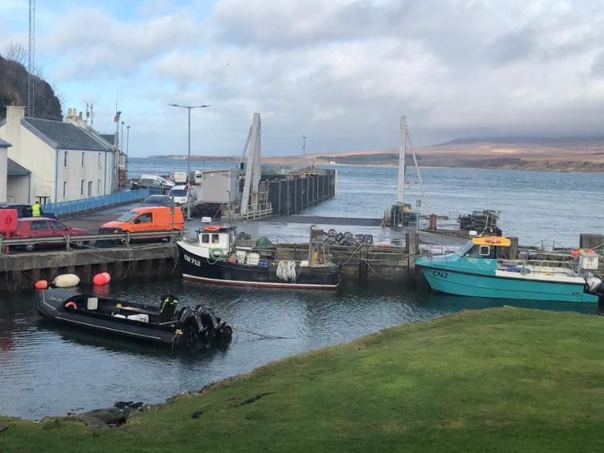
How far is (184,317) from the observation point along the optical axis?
2500 centimetres

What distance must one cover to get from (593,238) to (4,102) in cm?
6156

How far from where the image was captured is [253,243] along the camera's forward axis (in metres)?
42.2

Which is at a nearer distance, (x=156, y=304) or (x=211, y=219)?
(x=156, y=304)

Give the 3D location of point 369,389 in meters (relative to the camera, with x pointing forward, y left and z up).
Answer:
(13.93, -1.24, -2.96)

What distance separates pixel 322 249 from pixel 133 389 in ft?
64.6

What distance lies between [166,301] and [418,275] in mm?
17151

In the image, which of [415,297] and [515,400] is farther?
[415,297]

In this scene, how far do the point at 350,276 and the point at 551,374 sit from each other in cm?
2623

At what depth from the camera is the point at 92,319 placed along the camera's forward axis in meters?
26.6

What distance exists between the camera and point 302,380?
15.3 m

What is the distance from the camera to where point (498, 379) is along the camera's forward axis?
551 inches

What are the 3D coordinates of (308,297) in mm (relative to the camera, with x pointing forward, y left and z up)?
(35965, -307, -3362)

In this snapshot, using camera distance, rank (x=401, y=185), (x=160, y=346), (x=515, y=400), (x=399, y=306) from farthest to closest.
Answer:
1. (x=401, y=185)
2. (x=399, y=306)
3. (x=160, y=346)
4. (x=515, y=400)

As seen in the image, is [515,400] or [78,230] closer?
[515,400]

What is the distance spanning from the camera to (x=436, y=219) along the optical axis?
55.3 meters

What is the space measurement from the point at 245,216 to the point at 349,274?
18.0 meters

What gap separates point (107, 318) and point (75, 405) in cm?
780

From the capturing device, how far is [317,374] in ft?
51.9

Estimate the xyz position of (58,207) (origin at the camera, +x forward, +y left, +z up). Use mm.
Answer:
(49359, 15761, 1215)

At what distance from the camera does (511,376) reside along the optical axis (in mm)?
14145

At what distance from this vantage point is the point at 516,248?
40.6m

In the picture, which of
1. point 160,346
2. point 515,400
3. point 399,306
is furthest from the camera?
point 399,306
